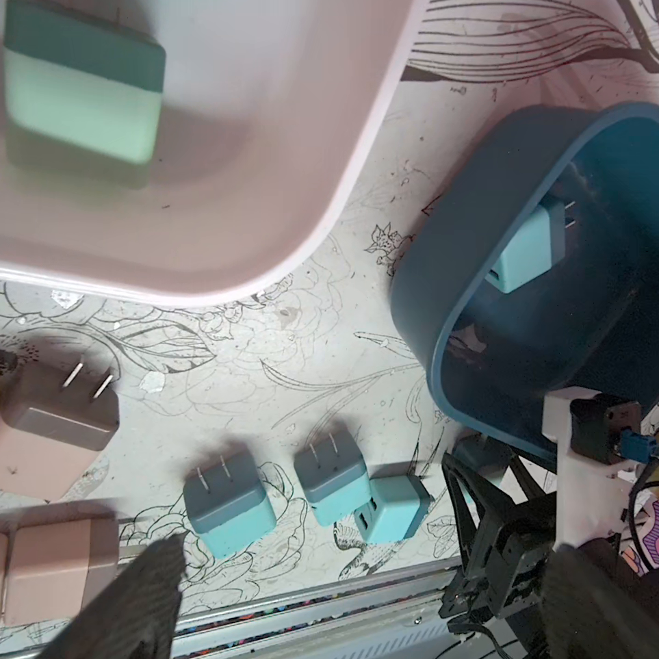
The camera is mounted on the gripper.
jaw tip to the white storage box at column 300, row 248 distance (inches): 3.6
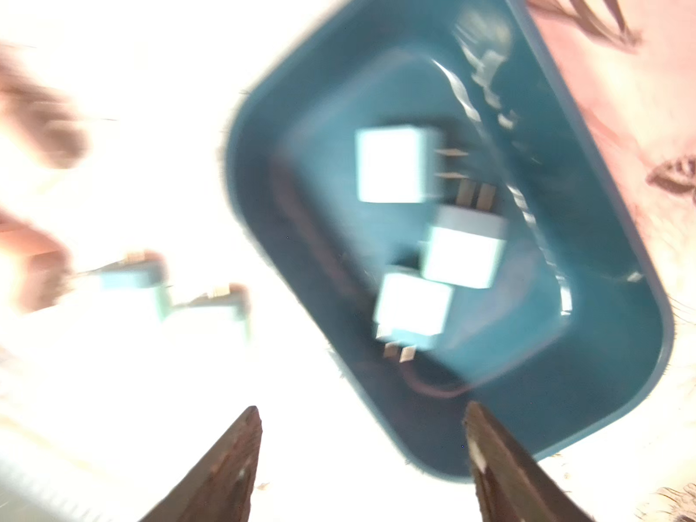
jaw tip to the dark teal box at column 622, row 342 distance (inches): 7.1
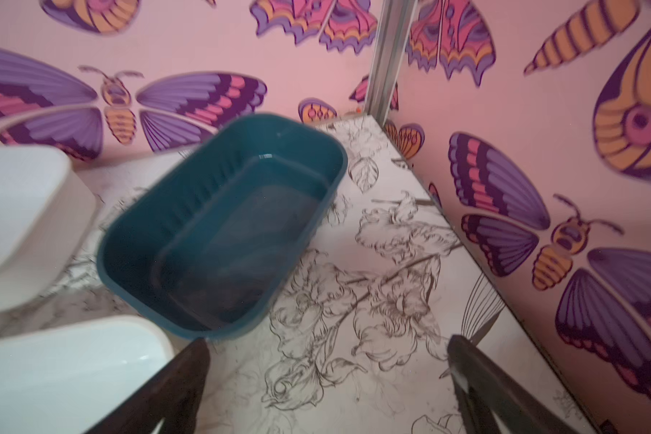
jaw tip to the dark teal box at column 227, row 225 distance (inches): 9.9
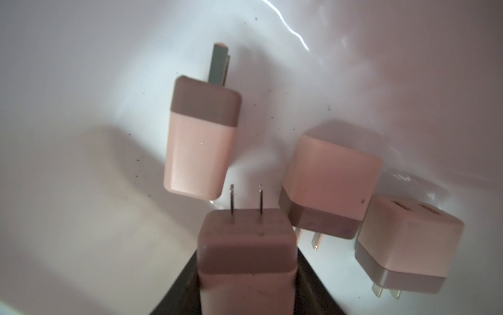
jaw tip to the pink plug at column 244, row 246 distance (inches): 1.2
